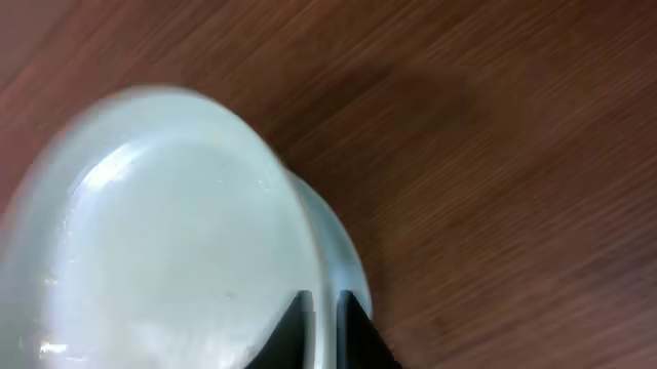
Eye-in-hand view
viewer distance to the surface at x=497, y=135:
16.7 centimeters.
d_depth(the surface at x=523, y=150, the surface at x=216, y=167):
3.9 centimeters.
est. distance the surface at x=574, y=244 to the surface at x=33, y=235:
24.5 centimeters.
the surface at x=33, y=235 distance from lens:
14.8 centimeters.
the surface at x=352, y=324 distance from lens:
7.2 centimeters.
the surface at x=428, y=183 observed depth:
17.5 centimeters.
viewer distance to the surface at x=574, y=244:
15.1 centimeters.
